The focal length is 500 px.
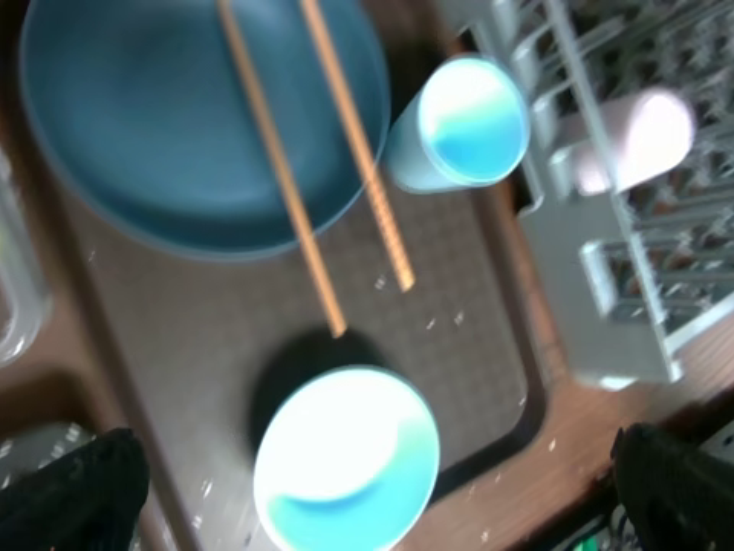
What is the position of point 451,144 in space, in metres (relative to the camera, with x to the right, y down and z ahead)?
(0.061, -0.094, 0.357)

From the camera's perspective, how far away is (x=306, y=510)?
33.8cm

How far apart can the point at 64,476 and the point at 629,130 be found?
36.2cm

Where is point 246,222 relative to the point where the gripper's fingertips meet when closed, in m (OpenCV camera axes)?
(-0.080, -0.069, 0.233)

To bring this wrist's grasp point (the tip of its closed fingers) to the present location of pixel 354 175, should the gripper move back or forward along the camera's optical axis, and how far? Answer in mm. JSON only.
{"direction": "forward", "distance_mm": 230}

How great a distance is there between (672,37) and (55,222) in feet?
1.76

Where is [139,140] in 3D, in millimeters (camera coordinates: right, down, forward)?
(-141, -84, 311)

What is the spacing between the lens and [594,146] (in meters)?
0.33

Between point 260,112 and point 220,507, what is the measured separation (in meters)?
0.26

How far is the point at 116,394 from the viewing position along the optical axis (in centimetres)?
30.5

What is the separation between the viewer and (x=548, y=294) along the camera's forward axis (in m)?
0.41

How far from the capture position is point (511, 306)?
40.4cm

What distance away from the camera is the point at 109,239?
30.7 cm

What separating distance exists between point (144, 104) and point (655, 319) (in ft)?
1.20

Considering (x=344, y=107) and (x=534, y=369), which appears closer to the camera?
(x=344, y=107)

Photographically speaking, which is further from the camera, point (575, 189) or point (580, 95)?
point (575, 189)

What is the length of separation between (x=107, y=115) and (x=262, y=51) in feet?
0.36

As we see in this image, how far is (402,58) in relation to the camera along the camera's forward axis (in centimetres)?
37.9

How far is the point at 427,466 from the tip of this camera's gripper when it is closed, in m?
0.26

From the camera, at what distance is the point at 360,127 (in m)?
0.33

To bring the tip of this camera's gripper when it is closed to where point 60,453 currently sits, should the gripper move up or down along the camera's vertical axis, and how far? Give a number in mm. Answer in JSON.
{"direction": "down", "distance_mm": 71}

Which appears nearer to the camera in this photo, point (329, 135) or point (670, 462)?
point (670, 462)

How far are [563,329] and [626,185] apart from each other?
129 mm

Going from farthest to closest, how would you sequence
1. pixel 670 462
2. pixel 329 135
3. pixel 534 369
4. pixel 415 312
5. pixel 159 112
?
pixel 534 369
pixel 415 312
pixel 329 135
pixel 159 112
pixel 670 462

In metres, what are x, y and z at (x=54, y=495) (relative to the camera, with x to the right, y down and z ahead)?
(-0.044, 0.031, 0.071)

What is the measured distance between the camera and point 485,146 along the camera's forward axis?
33.3 centimetres

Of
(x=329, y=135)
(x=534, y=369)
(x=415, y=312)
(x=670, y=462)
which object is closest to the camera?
(x=670, y=462)
